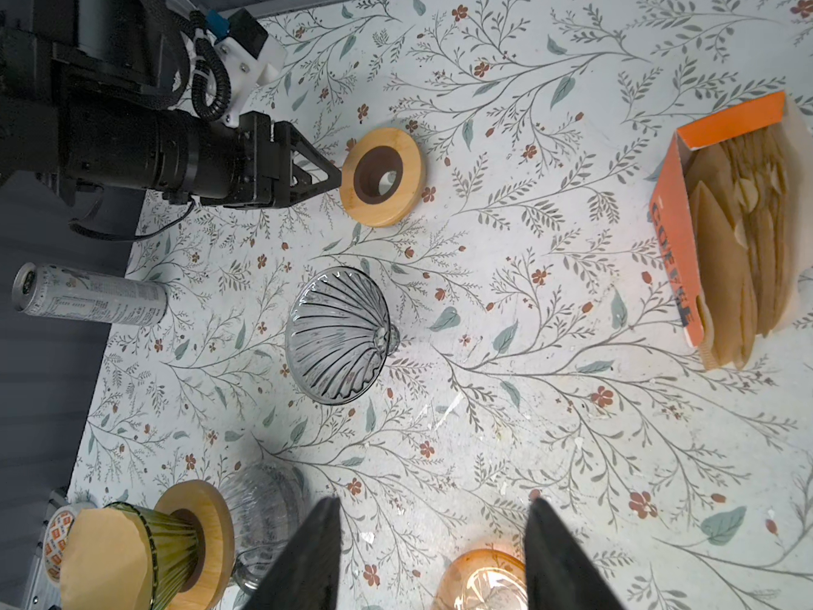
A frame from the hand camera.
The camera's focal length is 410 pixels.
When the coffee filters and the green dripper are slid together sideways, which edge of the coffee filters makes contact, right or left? left
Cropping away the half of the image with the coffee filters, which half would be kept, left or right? left
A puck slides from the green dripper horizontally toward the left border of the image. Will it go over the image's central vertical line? no
